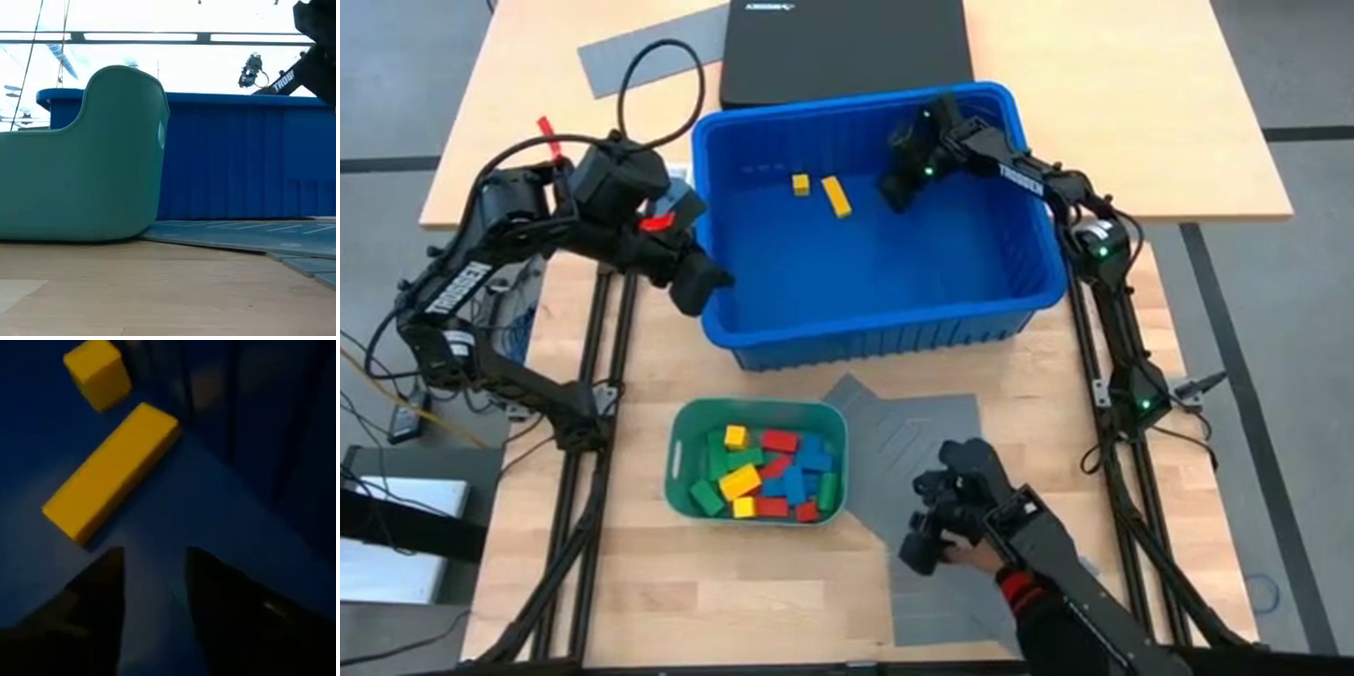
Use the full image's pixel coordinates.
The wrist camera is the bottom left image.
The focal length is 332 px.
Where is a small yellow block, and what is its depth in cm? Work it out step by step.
Position in the image: (97, 369)
Edge pixels: (83, 342), (117, 403)
Size in pixels = √((117 - 83)² + (403 - 342)²) = 70 px
Real size ≈ 4.4 cm
Depth = focal length × real size / size in pixels = 332 × 4.4 / 70 = 20.9 cm
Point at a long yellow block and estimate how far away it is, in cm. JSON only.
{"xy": [108, 472], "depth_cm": 19.0}
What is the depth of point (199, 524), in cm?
17.3
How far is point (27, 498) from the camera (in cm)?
21.4
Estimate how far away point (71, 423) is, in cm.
23.6
